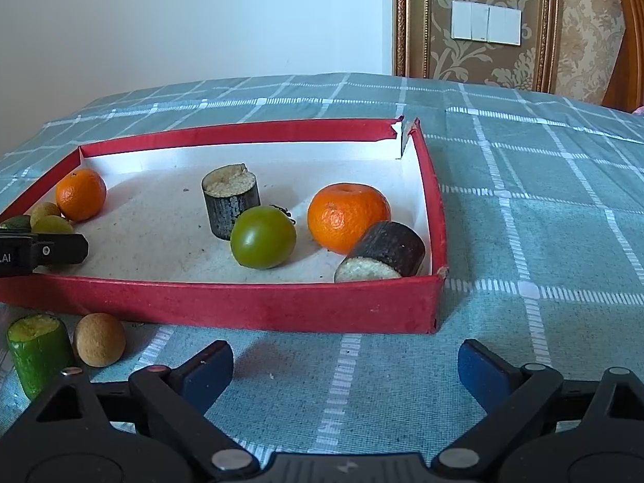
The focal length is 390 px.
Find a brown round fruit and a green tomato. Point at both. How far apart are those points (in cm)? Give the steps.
Brown round fruit: at (98, 334), depth ≈ 14.5 cm
Green tomato: at (262, 241), depth ≈ 19.2 cm
Gap across the image ≈ 8.1 cm
Depth gap = 19.2 - 14.5 = 4.7 cm
Distance = sqrt(gap across the image^2 + depth gap^2) = sqrt(8.1^2 + 4.7^2) = 9.4 cm
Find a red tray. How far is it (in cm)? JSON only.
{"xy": [156, 264], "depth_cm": 21.3}
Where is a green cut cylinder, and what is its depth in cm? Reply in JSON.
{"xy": [41, 350], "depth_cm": 12.6}
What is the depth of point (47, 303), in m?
0.17
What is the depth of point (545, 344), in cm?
16.2
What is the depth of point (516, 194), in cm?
27.3
